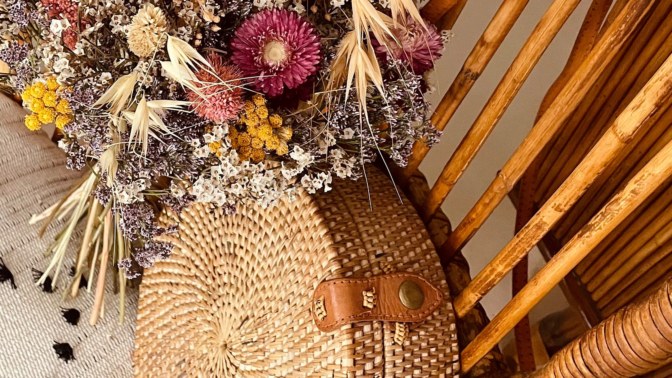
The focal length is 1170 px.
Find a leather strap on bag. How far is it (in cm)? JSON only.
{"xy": [374, 300], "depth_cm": 62.9}
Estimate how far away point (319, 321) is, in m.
0.62
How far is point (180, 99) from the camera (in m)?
0.64
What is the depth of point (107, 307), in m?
0.80
